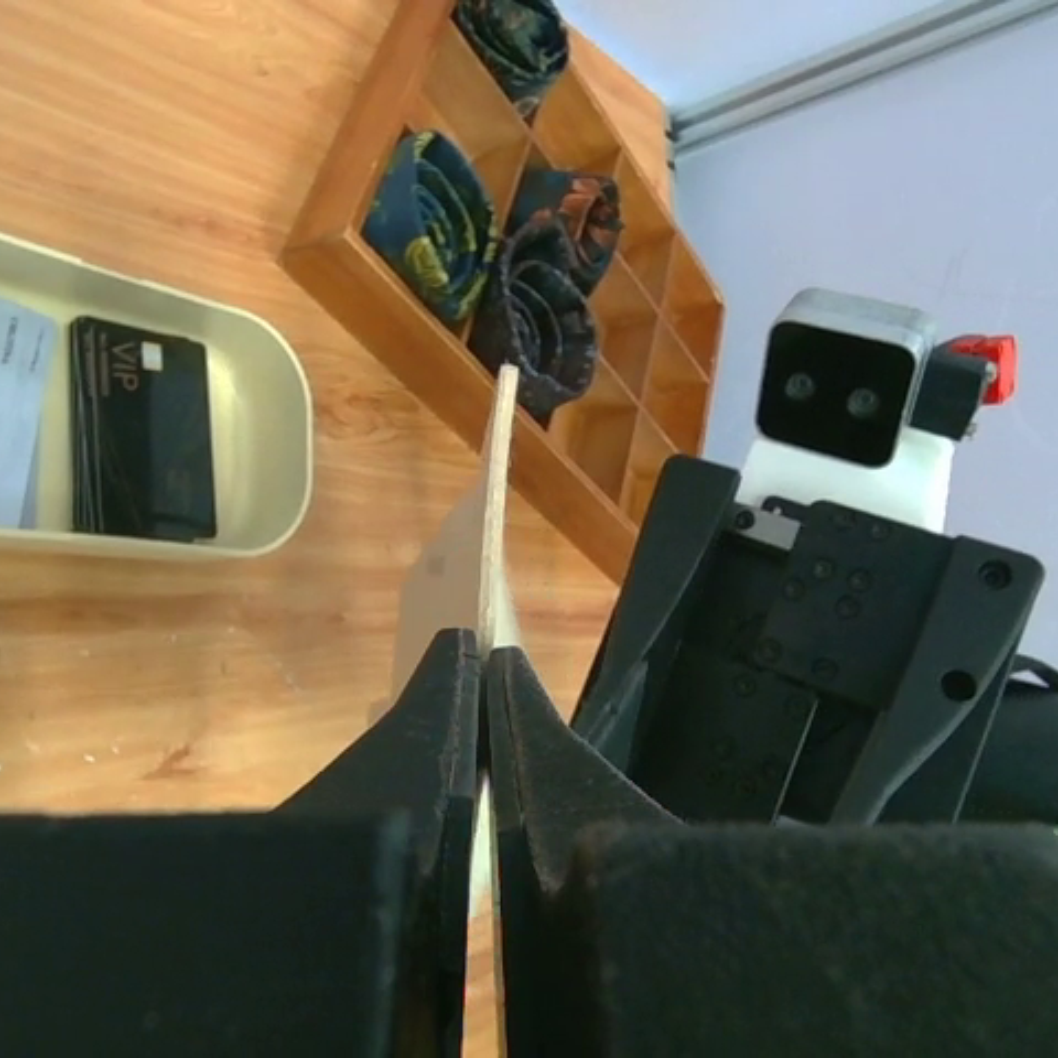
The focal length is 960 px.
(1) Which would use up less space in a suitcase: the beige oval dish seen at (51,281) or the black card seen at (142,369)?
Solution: The black card
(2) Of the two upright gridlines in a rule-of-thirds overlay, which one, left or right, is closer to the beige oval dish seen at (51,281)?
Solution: Left
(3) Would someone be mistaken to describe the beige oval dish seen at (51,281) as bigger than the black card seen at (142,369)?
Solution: No
